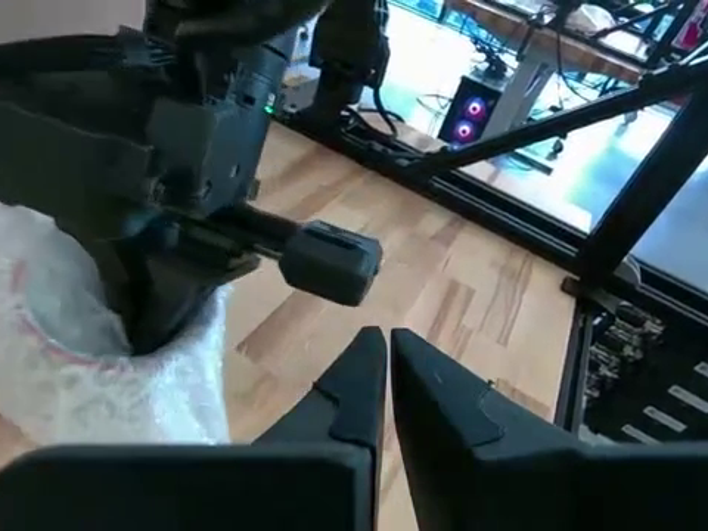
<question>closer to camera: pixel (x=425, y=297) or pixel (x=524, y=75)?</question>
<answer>pixel (x=425, y=297)</answer>
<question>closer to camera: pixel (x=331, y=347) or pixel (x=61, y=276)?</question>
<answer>pixel (x=61, y=276)</answer>
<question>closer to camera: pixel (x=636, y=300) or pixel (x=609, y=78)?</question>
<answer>pixel (x=636, y=300)</answer>
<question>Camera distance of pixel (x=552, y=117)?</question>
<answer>473 millimeters</answer>
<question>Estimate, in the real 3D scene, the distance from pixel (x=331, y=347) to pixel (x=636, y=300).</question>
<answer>351 millimeters</answer>
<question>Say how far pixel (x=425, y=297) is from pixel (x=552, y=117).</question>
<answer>221 millimeters</answer>
